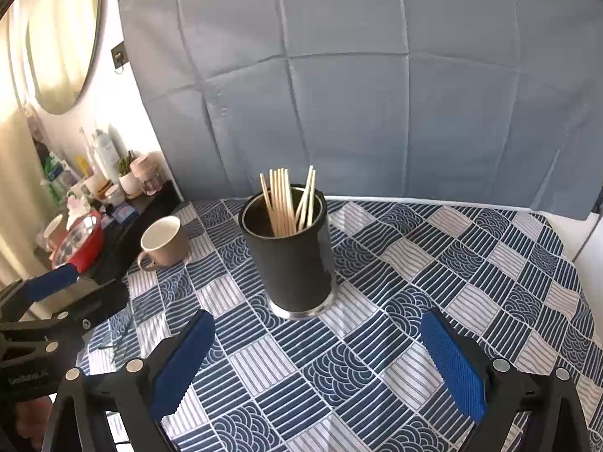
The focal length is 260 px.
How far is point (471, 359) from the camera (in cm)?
7.1
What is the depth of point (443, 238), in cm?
45.7
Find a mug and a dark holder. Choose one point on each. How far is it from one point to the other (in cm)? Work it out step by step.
Mug: pixel (154, 243), depth ≈ 47.1 cm
Dark holder: pixel (295, 265), depth ≈ 30.3 cm
Offset across the image ≈ 32.1 cm
Depth offset = 47.1 - 30.3 = 16.8 cm
Straight-line distance = sqrt(offset across the image^2 + depth offset^2) = sqrt(32.1^2 + 16.8^2) = 36.2 cm
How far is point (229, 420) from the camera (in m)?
0.269
